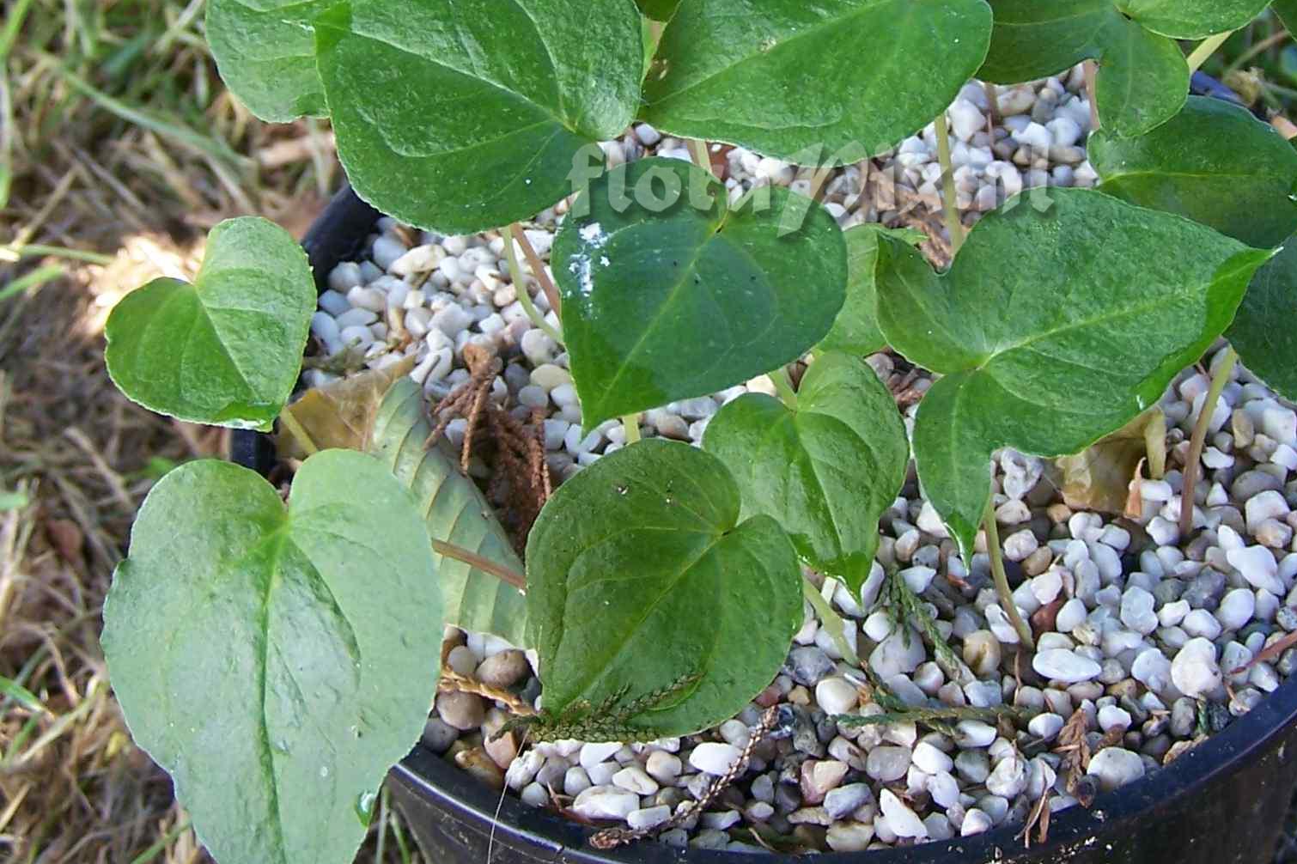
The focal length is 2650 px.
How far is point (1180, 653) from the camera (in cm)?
54.3
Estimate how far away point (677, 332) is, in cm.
43.5
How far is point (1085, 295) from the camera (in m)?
0.47
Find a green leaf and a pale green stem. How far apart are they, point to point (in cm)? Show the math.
Green leaf: pixel (274, 660), depth ~ 46.7 cm
Pale green stem: pixel (1199, 437), depth ~ 55.6 cm
Gap in the image plane ~ 17.9 cm
Depth gap = 55.6 - 46.7 = 8.9 cm
Total distance = sqrt(gap in the image plane**2 + depth gap**2) = sqrt(17.9**2 + 8.9**2) = 20.0 cm
